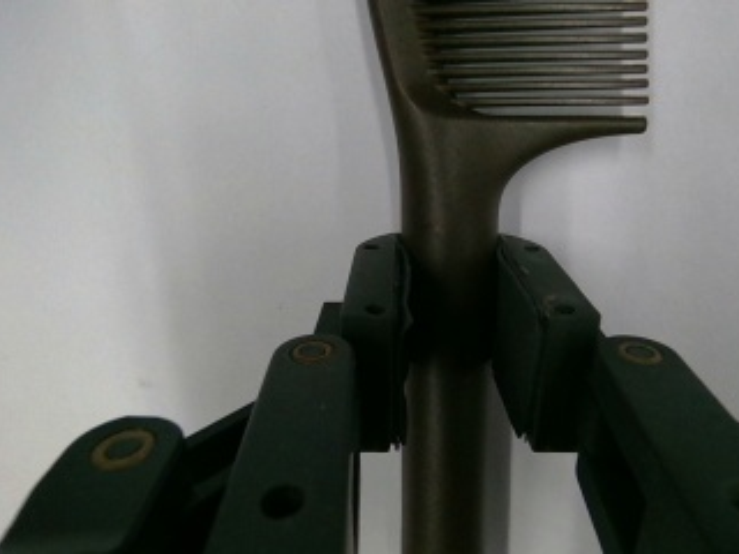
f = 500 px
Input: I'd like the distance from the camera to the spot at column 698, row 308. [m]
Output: Roughly 0.099 m.
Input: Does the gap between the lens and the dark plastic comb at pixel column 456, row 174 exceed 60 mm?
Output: Yes.
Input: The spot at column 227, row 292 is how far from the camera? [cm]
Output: Roughly 12.2 cm.
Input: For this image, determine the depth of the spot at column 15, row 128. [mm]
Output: Roughly 124 mm.
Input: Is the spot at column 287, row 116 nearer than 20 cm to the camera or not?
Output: Yes.
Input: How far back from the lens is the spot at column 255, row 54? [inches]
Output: Roughly 4.2 in.
